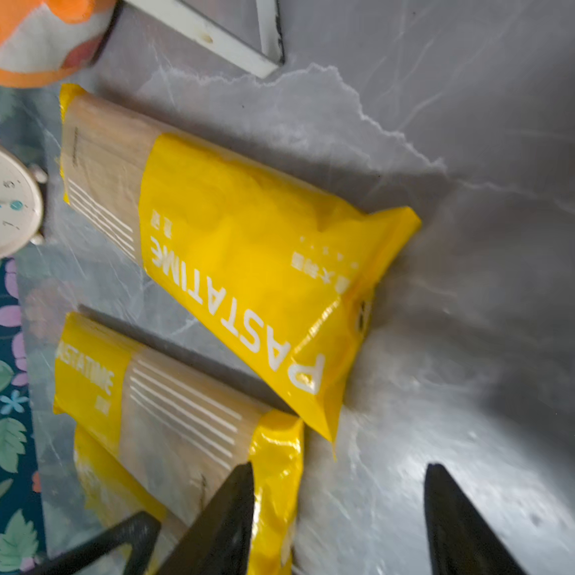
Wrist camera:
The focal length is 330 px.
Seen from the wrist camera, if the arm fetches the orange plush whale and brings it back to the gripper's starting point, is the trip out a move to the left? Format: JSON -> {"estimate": "yes"}
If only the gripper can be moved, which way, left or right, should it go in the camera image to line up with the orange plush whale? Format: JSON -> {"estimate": "left"}
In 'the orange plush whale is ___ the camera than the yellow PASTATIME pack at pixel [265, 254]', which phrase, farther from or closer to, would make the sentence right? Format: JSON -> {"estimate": "farther from"}
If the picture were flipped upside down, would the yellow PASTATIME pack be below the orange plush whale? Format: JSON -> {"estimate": "no"}
